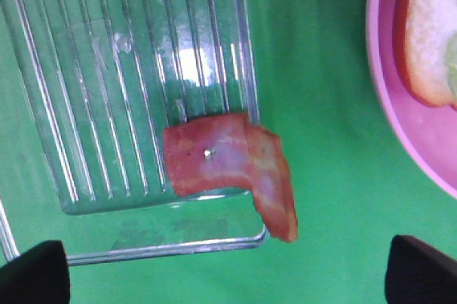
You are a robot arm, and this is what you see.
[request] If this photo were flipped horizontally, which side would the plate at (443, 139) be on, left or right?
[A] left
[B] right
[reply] [A] left
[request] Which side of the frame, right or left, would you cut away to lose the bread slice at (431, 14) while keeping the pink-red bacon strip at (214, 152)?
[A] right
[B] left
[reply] [A] right
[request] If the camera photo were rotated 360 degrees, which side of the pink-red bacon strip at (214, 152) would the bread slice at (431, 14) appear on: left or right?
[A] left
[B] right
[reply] [B] right
